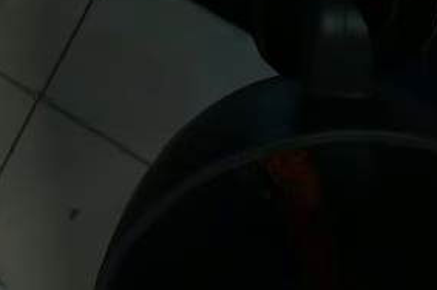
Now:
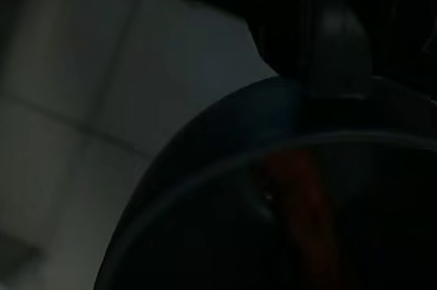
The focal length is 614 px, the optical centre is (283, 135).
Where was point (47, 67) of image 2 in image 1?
[8, 30]
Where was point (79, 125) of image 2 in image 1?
[33, 93]
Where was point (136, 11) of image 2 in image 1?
out of view
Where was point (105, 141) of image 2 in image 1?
[57, 112]
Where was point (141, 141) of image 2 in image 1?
[92, 117]
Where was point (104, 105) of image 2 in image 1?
[59, 76]
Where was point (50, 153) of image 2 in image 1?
[0, 117]
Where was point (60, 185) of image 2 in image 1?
[7, 151]
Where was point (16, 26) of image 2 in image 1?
out of view
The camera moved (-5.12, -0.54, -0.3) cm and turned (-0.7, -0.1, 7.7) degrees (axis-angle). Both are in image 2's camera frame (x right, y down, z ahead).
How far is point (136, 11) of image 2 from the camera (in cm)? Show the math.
Same point in image 1: out of view, so can't triangulate
Depth by eye ≈ 61.3 cm
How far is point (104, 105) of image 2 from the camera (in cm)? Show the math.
Same point in image 1: (59, 76)
Lens distortion: small
With the camera's turn undone = (59, 76) rotated by (0.7, 0.1, -7.7) degrees = (54, 99)
Parallax in x = 54 - 104 = -50 px
Pixels from centre = 54 - 283 = -229 px
Depth = (focal length · move right - pixels from centre · move ahead) / parallax = (614 · (-5.12) - (-229) · (-0.3)) / (-50) = (-3143.68 - 68.7) / (-50) = -3212.38 / (-50) = 64.2 cm
